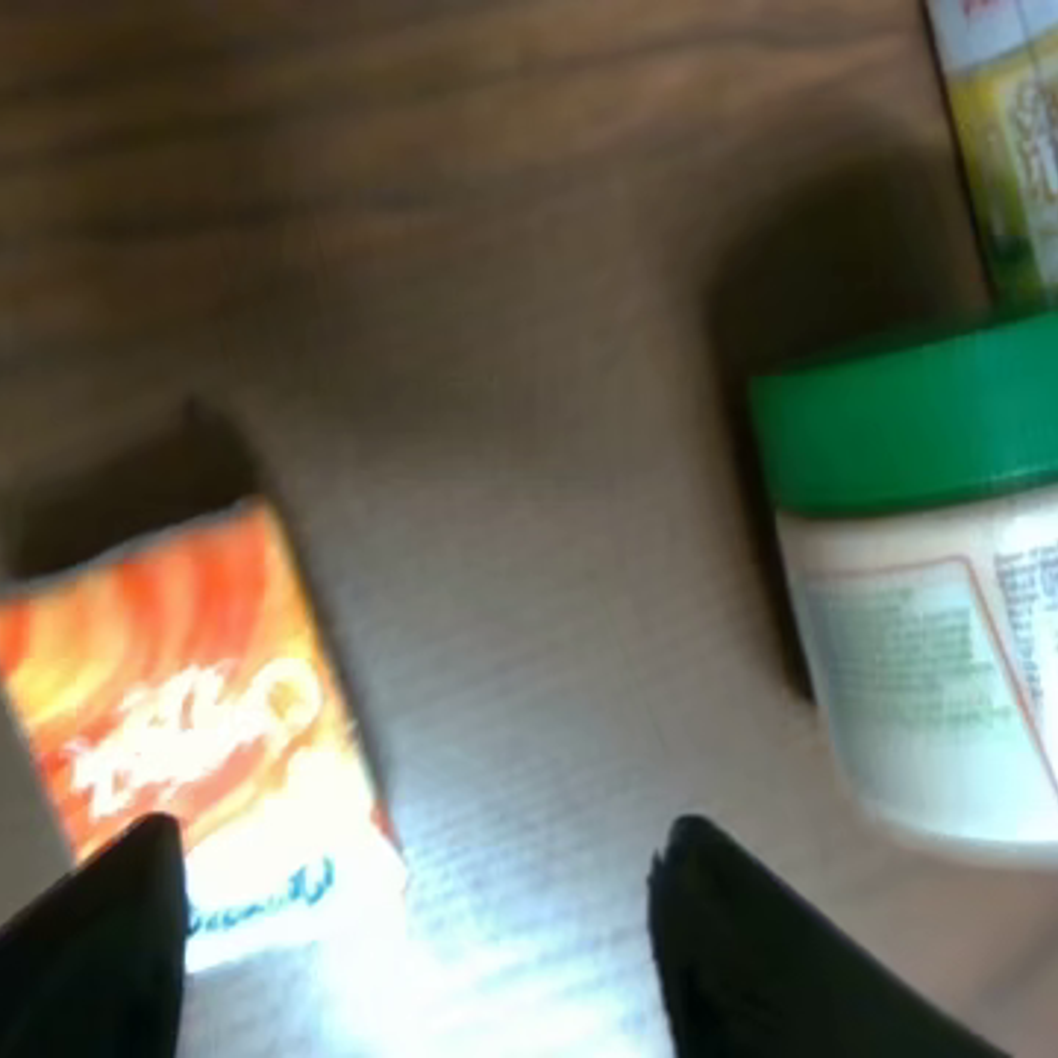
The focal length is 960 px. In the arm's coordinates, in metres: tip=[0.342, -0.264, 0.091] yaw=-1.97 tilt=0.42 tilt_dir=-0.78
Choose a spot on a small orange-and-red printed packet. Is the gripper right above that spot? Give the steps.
Small orange-and-red printed packet: at (186, 733)
Spot straight below the gripper: (339, 700)
Offset right in the picture ≈ -0.025 m
Offset up in the picture ≈ -0.005 m
Picture right, in the arm's axes = (cos(yaw), sin(yaw)) = (cos(-1.97), sin(-1.97)) = (-0.389, -0.921)
Picture up, in the arm's axes = (-sin(yaw), cos(yaw)) = (0.921, -0.389)
Move = offset right * picture right + offset up * picture up = -0.025 * (-0.389, -0.921) + (-0.005) * (0.921, -0.389) = (0.005, 0.025) m
New position = tip + move = (0.342, -0.264) + (0.005, 0.025) = (0.347, -0.239) m
Distance to move = sqrt(0.005^2 + 0.025^2) = 0.025 m
Lined up (within 0.02 m)? 0.025 >= 0.02, so no
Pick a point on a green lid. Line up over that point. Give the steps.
Green lid: at (985, 409)
Spot straight below the gripper: (339, 700)
Offset right in the picture ≈ 0.089 m
Offset up in the picture ≈ 0.049 m
Picture right, in the arm's axes = (cos(yaw), sin(yaw)) = (cos(-1.97), sin(-1.97)) = (-0.389, -0.921)
Picture up, in the arm's axes = (-sin(yaw), cos(yaw)) = (0.921, -0.389)
Move = offset right * picture right + offset up * picture up = 0.089 * (-0.389, -0.921) + 0.049 * (0.921, -0.389) = (0.011, -0.101) m
New position = tip + move = (0.342, -0.264) + (0.011, -0.101) = (0.353, -0.365) m
Distance to move = sqrt(0.011^2 + (-0.101)^2) = 0.102 m
Lined up to begin with (within 0.02 m)? 0.102 >= 0.02, so no
